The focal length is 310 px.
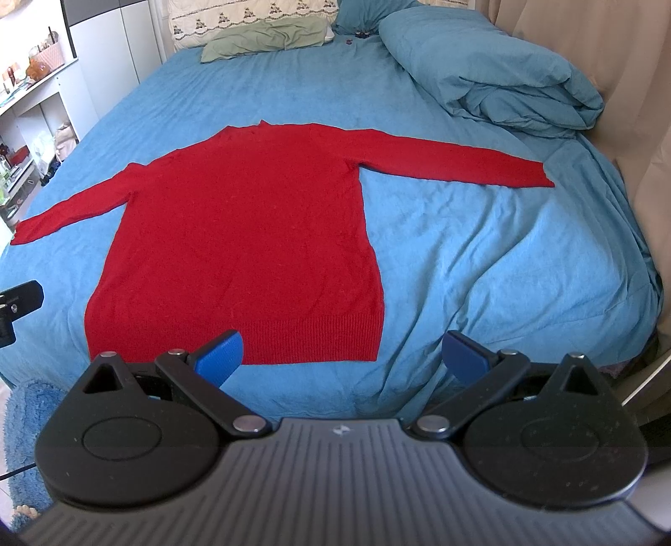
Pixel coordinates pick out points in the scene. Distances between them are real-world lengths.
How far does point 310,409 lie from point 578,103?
90.5cm

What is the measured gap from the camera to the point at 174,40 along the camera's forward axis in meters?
1.280

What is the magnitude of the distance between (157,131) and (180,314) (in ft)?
2.346

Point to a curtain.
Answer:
[629,84]

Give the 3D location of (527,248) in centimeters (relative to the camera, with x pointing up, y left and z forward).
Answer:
(3.6, -28.9, 42.3)

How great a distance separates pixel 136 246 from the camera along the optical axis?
0.462m

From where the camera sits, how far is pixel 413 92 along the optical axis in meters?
0.818

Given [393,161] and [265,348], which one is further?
[393,161]

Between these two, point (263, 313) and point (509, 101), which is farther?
point (509, 101)

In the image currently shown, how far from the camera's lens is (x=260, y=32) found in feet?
4.019

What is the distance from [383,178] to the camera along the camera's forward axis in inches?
21.93

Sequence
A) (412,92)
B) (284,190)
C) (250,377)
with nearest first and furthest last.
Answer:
(250,377)
(284,190)
(412,92)

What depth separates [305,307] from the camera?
39.0 centimetres

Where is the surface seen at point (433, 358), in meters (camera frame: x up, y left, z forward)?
(-0.102, -0.108, 0.346)

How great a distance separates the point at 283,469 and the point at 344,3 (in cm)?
184.1

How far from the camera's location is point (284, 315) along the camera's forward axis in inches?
15.00

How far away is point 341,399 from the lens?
0.329m

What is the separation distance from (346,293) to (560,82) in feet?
2.373
